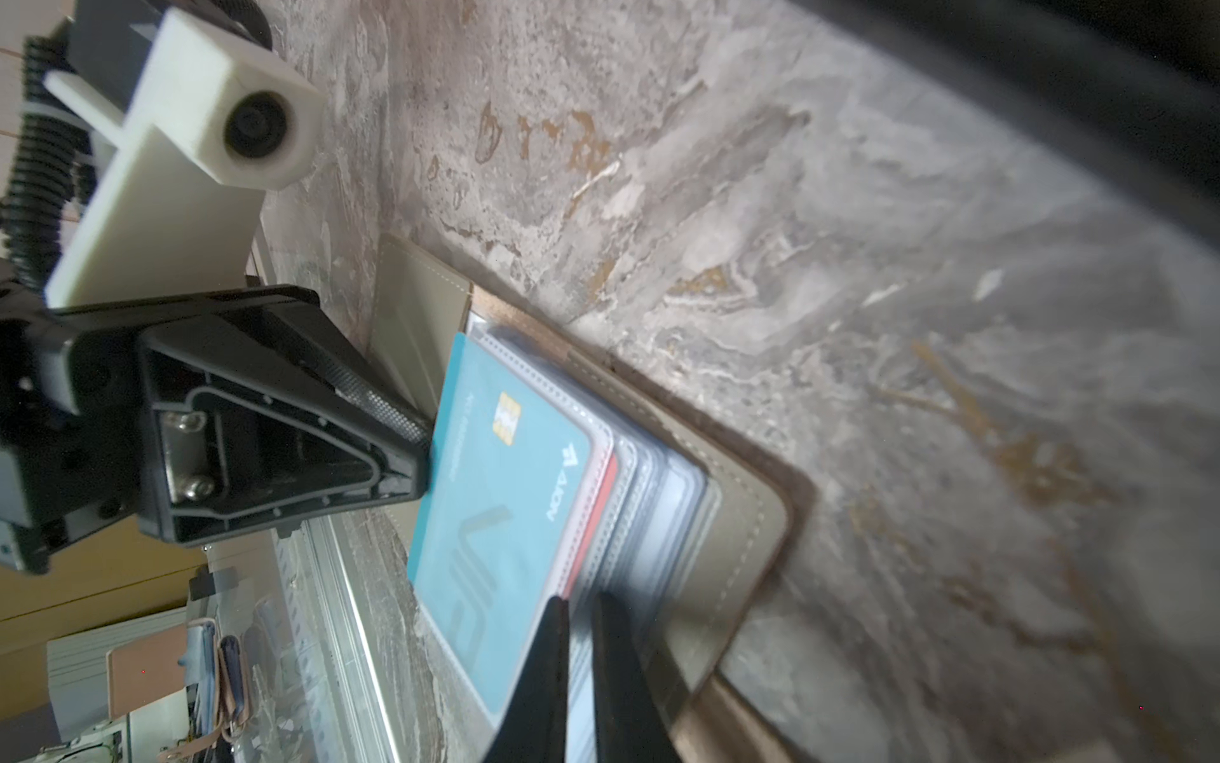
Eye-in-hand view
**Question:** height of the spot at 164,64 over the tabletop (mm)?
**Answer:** about 70 mm

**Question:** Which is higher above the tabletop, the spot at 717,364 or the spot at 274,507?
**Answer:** the spot at 274,507

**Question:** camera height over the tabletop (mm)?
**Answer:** about 80 mm

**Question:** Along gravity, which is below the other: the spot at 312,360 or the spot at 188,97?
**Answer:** the spot at 312,360

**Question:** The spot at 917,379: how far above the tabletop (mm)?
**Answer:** about 0 mm

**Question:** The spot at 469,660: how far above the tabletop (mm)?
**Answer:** about 15 mm

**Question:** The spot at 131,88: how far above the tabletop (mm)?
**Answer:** about 75 mm

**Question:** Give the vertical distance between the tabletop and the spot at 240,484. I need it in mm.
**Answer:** about 55 mm

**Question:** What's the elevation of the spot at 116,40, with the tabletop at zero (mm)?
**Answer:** about 77 mm

